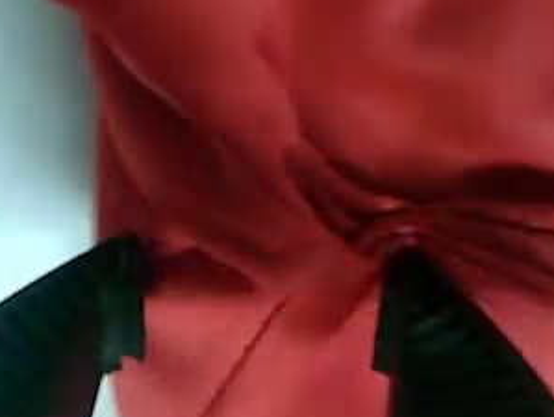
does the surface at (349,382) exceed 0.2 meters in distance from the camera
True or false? false
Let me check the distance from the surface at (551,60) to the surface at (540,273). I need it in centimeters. 3.4 centimeters
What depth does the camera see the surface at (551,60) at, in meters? 0.122 meters
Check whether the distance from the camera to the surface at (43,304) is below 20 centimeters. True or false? true
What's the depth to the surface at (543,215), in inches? 5.2 inches
